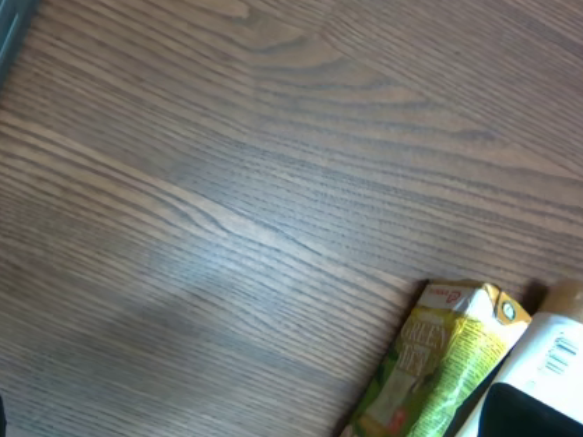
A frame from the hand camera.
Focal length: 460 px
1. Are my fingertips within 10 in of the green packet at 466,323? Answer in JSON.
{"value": true}
